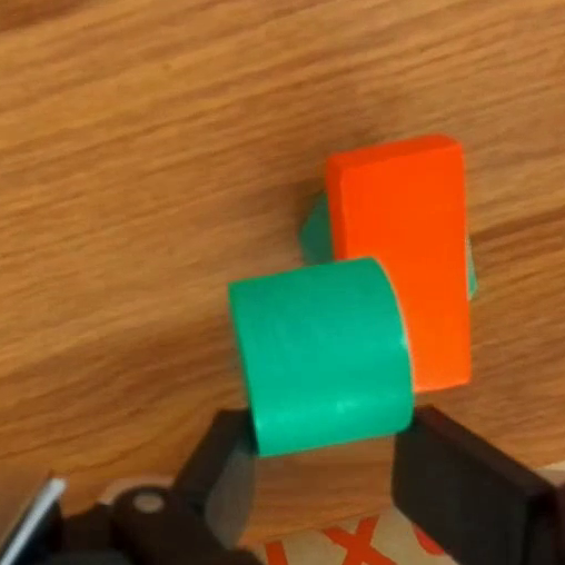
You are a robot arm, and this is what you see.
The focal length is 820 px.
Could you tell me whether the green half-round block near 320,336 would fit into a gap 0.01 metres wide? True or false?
false

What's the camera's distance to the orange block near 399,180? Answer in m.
0.178

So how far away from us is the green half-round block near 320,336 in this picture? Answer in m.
0.149

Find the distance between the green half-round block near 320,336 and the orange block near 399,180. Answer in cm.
5.0

